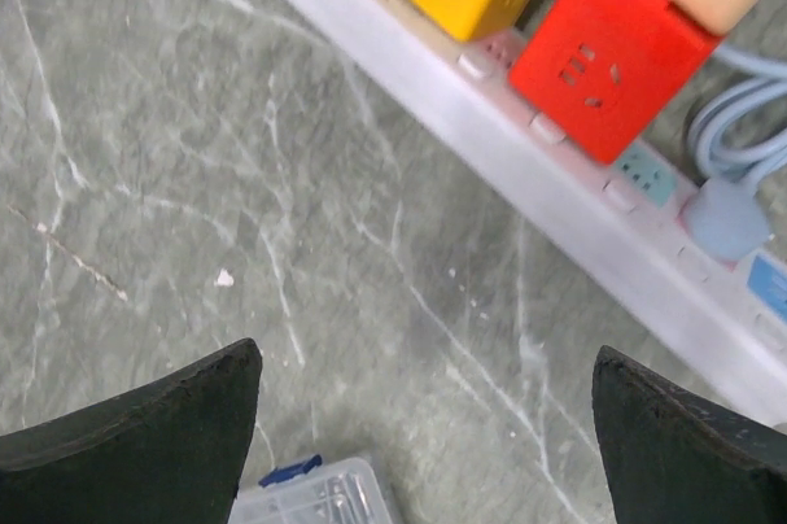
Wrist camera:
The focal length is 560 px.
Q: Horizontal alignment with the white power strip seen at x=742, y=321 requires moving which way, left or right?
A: Right
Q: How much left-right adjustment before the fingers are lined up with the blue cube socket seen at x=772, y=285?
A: Right 15.2 cm
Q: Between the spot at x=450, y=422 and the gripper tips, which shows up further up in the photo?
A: The gripper tips
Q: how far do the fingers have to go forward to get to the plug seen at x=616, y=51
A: 12.5 cm
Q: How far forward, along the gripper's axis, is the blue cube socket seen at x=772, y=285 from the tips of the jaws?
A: 8.1 cm
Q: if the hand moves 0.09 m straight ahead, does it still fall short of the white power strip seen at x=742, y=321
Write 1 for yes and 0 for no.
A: 0
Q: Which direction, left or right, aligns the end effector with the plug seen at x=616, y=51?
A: Right
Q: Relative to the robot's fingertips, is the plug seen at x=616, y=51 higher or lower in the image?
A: Higher
